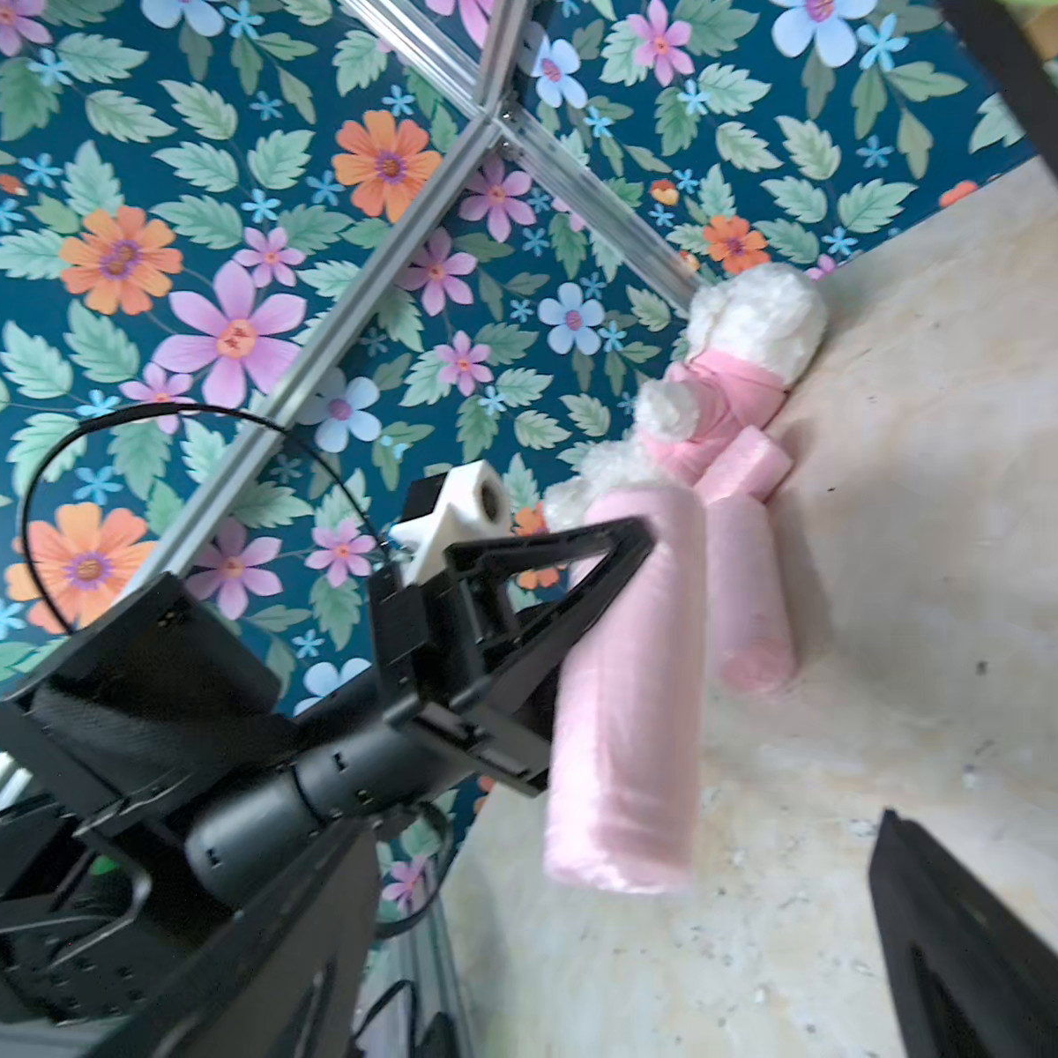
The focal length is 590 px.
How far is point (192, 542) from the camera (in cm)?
58.1
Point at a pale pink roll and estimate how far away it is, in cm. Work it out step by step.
Location: (629, 692)
Opposite edges: (559, 685), (703, 691)
Span in pixels = sqrt((703 - 559)^2 + (691 - 685)^2) = 144 px
Real span ≈ 4.7 cm
Distance from the camera = focal length * real span / span in pixels = 590 * 4.7 / 144 = 19.3 cm
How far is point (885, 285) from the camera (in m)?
0.510
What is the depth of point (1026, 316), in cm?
34.9
